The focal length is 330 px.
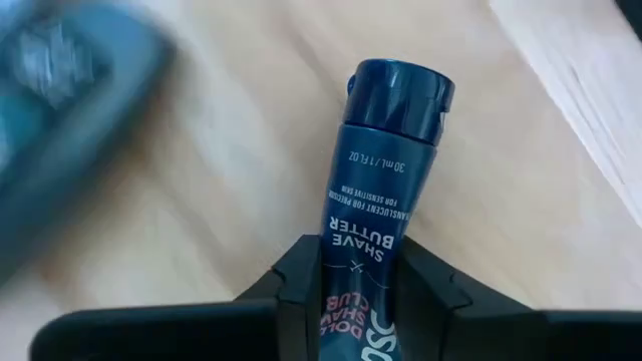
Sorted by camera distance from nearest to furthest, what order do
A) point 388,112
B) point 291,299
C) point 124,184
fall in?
1. point 291,299
2. point 388,112
3. point 124,184

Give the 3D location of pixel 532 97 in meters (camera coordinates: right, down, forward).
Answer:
(0.080, -0.033, 0.124)

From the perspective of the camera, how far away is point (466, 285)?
0.068 metres

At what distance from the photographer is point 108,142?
98 mm

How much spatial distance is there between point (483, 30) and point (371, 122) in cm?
7.5

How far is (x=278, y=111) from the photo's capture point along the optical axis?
0.116 metres

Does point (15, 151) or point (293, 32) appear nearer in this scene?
point (15, 151)

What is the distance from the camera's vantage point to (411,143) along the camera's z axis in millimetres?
83

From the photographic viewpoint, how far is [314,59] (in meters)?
0.117

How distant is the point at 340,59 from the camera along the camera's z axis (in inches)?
4.65

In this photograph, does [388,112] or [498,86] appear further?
[498,86]

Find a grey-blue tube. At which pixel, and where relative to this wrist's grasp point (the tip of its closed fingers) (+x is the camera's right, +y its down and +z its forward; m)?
(60,130), offset (-0.079, -0.033, -0.025)

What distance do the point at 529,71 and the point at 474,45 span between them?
0.024 m

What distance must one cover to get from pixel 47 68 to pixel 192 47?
43 millimetres

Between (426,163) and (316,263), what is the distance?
3.9 centimetres

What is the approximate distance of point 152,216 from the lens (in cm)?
11.3

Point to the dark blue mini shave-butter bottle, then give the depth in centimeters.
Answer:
(386,191), 8.4 centimeters

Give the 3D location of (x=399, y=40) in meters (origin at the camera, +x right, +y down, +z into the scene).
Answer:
(0.028, -0.053, 0.120)

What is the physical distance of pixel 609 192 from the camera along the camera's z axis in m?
0.126
